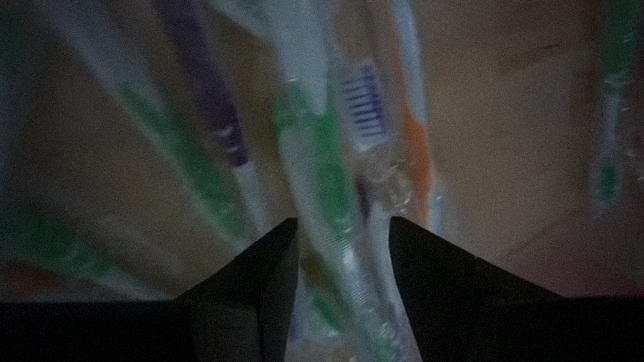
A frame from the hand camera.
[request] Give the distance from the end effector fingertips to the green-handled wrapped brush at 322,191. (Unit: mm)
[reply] The fingertips are 23 mm from the green-handled wrapped brush at 322,191.
